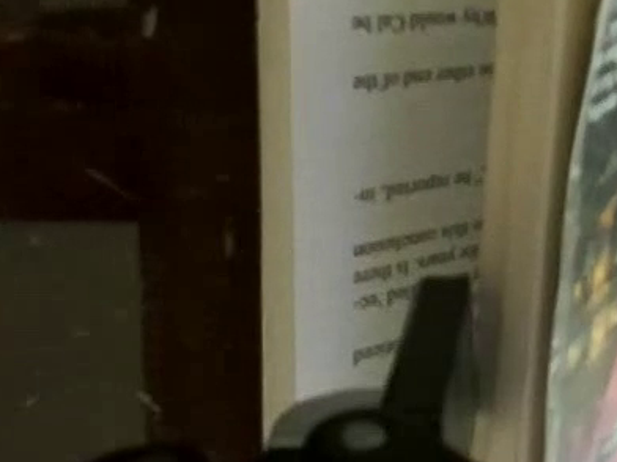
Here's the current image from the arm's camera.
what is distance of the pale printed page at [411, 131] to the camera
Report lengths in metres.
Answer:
0.209 m
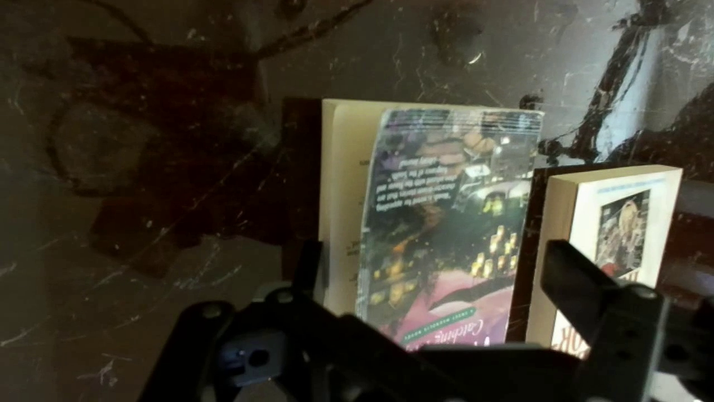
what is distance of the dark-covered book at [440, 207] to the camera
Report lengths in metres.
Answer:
0.166 m
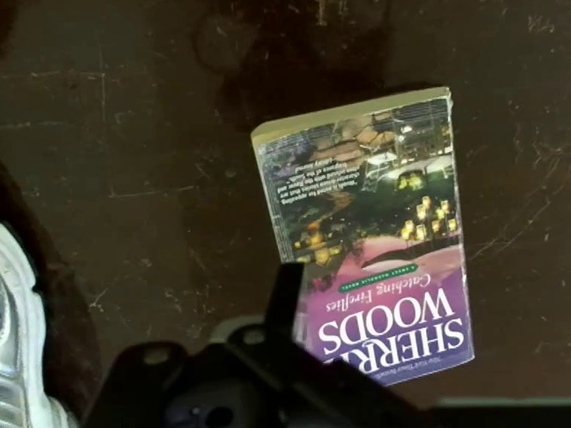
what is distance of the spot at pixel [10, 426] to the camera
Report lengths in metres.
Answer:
0.296 m
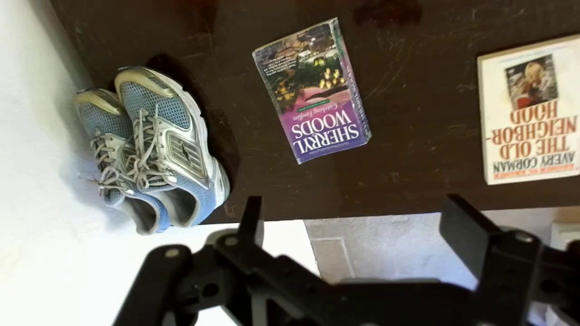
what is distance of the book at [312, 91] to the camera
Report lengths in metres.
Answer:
0.444 m
